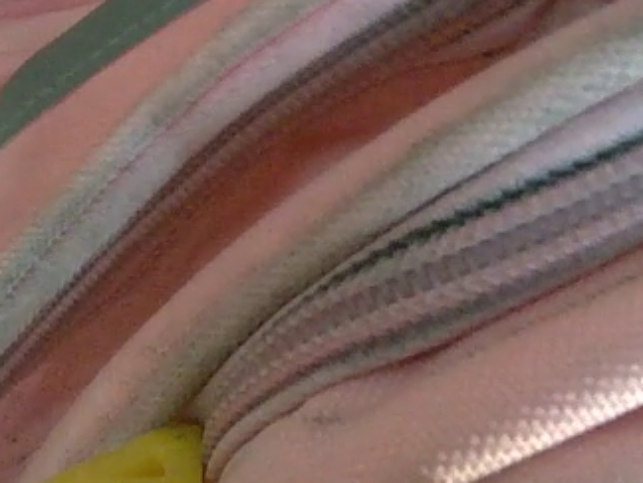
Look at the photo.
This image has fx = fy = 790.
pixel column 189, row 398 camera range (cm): 8.5
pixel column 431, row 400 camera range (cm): 6.9
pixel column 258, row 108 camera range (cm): 8.7
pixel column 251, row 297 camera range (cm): 7.9
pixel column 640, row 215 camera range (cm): 7.1
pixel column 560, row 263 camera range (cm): 7.1
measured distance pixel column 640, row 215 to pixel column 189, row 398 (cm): 4.7
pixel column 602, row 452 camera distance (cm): 6.9
